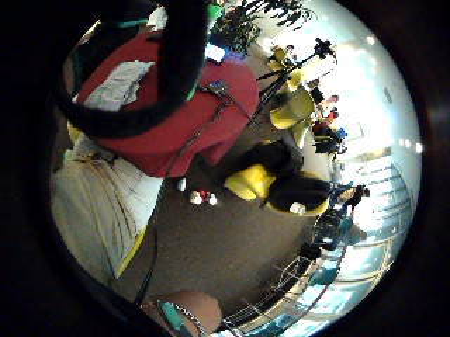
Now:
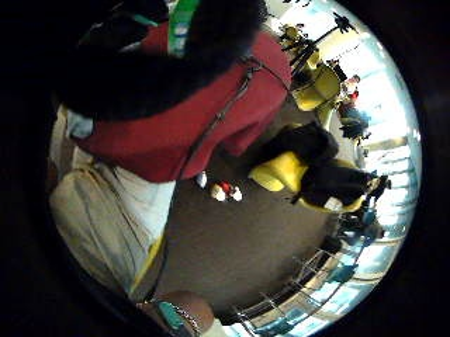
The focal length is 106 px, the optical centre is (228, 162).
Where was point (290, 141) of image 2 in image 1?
[258, 155]
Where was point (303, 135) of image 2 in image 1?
[269, 150]
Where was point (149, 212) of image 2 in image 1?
[140, 202]
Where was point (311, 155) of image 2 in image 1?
[277, 167]
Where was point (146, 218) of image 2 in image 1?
[137, 207]
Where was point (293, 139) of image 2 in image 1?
[261, 153]
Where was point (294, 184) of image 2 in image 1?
[262, 192]
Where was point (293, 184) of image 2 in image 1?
[261, 192]
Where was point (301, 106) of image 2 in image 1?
[277, 124]
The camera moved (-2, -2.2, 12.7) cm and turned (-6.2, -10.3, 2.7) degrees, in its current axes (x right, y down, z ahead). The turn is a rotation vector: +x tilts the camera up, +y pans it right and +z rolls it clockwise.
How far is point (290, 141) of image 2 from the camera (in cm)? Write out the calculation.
In image 1: (258, 155)
Lens distortion: too large to triangulate
Estimated depth ≈ 67.0 cm
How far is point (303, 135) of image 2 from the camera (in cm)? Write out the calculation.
In image 1: (269, 150)
Lens distortion: too large to triangulate
Estimated depth ≈ 60.8 cm
